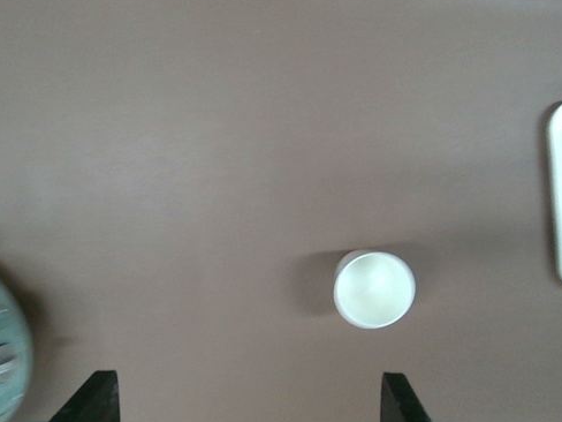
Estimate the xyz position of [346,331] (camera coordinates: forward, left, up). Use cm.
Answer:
(53.2, -7.8, -14.5)

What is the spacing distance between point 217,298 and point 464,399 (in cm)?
32.7

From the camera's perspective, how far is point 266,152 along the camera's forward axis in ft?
1.70

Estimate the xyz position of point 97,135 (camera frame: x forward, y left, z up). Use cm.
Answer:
(51.8, 21.3, 8.7)

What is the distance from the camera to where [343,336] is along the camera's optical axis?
1.748 feet

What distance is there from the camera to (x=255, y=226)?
0.52 meters

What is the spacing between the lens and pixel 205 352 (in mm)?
536

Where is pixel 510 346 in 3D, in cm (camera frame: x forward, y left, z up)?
(53.0, -27.7, -16.3)

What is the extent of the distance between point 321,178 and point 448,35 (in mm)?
212

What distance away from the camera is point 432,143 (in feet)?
1.69

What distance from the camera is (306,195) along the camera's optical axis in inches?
20.49

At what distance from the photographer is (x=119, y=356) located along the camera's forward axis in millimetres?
538

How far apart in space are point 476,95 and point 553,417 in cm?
40.2

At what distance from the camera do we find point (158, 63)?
0.51 m

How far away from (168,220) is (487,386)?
1.424 feet

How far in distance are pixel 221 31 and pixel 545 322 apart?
0.51m

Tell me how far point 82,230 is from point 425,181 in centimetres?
40.7

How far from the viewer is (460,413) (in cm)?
53.7
